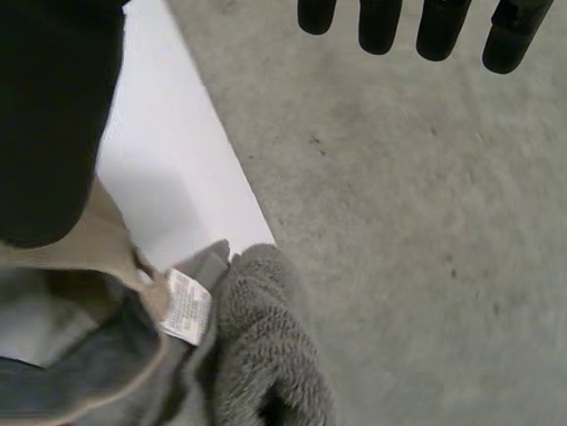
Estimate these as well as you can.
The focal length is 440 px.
Guess how far point (x=155, y=86) is from the lens.
a: 44.7 centimeters
b: 28.9 centimeters
Answer:
a: 44.7 centimeters
Guess how far the white label at (x=184, y=305) is from the lens.
a: 52.4 centimeters
b: 24.2 centimeters
c: 5.2 centimeters
d: 11.2 centimeters
Answer:
b: 24.2 centimeters
Guess how far point (x=316, y=249) is from the lens.
a: 33.0 centimeters
b: 61.1 centimeters
Answer:
b: 61.1 centimeters
Guess how far point (x=174, y=196) is from the lens.
a: 40.2 centimeters
b: 69.9 centimeters
c: 211.2 centimeters
d: 121.5 centimeters
Answer:
a: 40.2 centimeters
Guess how far point (x=468, y=117) is from the lens.
a: 7.6 centimeters
b: 27.5 centimeters
c: 52.3 centimeters
d: 14.5 centimeters
Answer:
c: 52.3 centimeters
Guess how far point (x=222, y=294) is from the lens.
a: 25.8 centimeters
b: 15.8 centimeters
Answer:
a: 25.8 centimeters
Please report the distance between the lens and point (x=409, y=34).
a: 51.1 centimeters
b: 105.4 centimeters
Answer:
a: 51.1 centimeters
Check whether the distance from the camera to point (x=397, y=283) is below 120 centimeters.
a: Yes
b: No
Answer:
a: Yes
